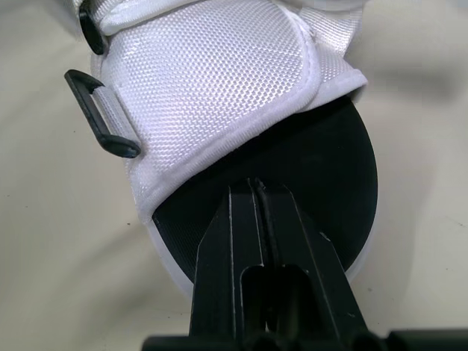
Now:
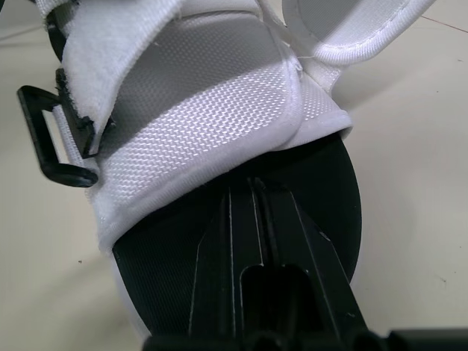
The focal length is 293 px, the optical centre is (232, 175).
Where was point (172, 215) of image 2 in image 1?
[210, 173]
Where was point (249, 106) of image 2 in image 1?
[272, 74]
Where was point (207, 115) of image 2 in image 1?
[237, 83]
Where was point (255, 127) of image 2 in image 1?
[279, 93]
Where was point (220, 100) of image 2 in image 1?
[245, 71]
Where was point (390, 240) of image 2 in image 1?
[401, 188]
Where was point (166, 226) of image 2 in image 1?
[206, 182]
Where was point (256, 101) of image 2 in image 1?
[277, 69]
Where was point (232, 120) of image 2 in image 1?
[258, 89]
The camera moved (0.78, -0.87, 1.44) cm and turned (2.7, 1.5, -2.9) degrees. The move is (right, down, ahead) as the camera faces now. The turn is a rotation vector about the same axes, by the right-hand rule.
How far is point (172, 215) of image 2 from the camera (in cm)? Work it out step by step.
In image 1: (210, 173)
Lens distortion: small
With the camera's turn undone = (210, 173) rotated by (-2.7, -1.5, 2.9) degrees = (202, 186)
Disparity in x = 202 − 172 = 30 px
Pixels from centre = 202 − 232 = -30 px
Depth = (focal length × move right − pixels from centre × move ahead) / disparity = (293 × 0.78 − (-30) × 1.44) / 30 = (228.54 − (-43.2)) / 30 = 271.74 / 30 = 9.1 cm
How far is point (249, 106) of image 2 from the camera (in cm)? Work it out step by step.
In image 1: (272, 74)
Lens distortion: small
With the camera's turn undone = (272, 74) rotated by (-2.7, -1.5, 2.9) degrees = (268, 91)
Disparity in x = 268 − 249 = 19 px
Pixels from centre = 268 − 232 = 36 px
Depth = (focal length × move right − pixels from centre × move ahead) / disparity = (293 × 0.78 − 36 × 1.44) / 19 = (228.54 − 51.84) / 19 = 176.7 / 19 = 9.3 cm
